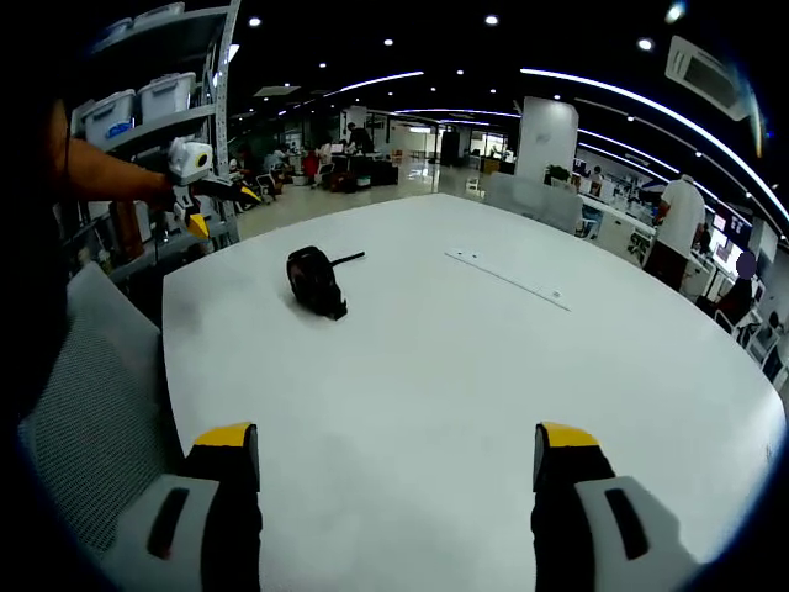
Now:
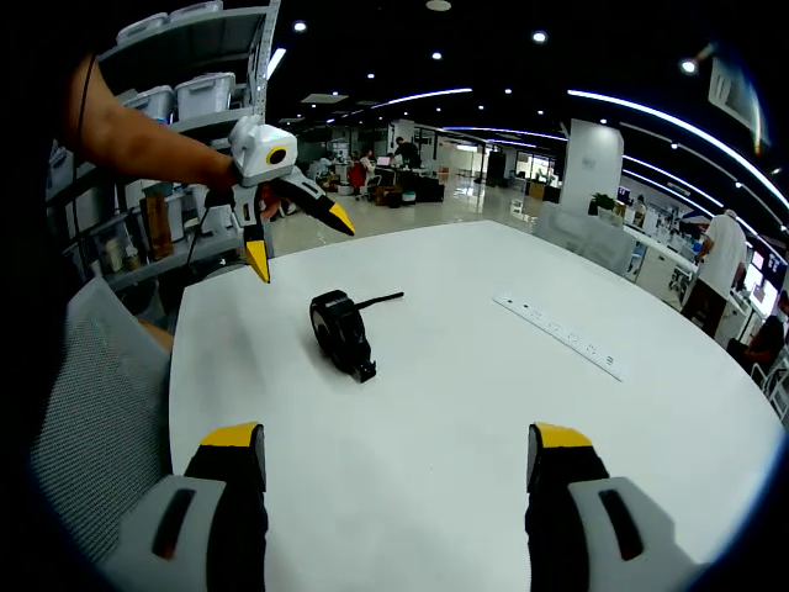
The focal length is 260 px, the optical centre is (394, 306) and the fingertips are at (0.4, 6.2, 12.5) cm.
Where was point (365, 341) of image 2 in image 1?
[335, 284]
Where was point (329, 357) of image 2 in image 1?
[305, 304]
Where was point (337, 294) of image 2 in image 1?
[310, 248]
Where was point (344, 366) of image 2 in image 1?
[319, 309]
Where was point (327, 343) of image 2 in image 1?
[303, 290]
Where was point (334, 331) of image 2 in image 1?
[310, 277]
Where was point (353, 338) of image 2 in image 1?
[326, 280]
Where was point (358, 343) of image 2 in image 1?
[329, 285]
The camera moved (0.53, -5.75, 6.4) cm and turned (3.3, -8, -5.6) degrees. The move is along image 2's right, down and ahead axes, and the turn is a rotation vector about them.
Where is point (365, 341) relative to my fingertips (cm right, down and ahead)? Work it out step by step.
Same point in image 1: (335, 284)
Lens distortion: small
Corrected for the turn = (335, 284) rotated by (-3.3, 8, 5.6) degrees = (374, 296)
Disparity in y = 296 - 341 = -45 px
Pixels from centre = 296 - 306 = -10 px
Depth = (focal length · move down - pixels from centre · move ahead) / disparity = (260 · (-5.75) - (-10) · 6.4) / (-45) = (-1495 - (-64)) / (-45) = -1431 / (-45) = 31.8 cm
Right of the camera = (x - centre x) · depth / focal length = (365 - 394) · 31.8 / 260 = -3.5 cm
Down from the camera = (y - centre y) · depth / focal length = (341 - 306) · 31.8 / 260 = 4.3 cm
From the fingertips = (right, down, depth) - fingertips = (-3.5, 4.3, 31.8) - (0.4, 6.2, 12.5) = (-3.9, -1.9, 19.3) cm
Between the fingers? no
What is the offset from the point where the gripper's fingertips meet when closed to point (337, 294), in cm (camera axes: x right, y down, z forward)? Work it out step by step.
Same point in image 1: (310, 248)
Lens distortion: too large to triangulate
Depth by eye ≈ 31.4 cm
Right of the camera ≈ -7.1 cm
Down from the camera ≈ -1.5 cm
From the fingertips = (right, down, depth) - fingertips = (-7.1, -1.5, 31.4) - (0.4, 6.2, 12.5) = (-7.5, -7.7, 18.9) cm
Between the fingers? no
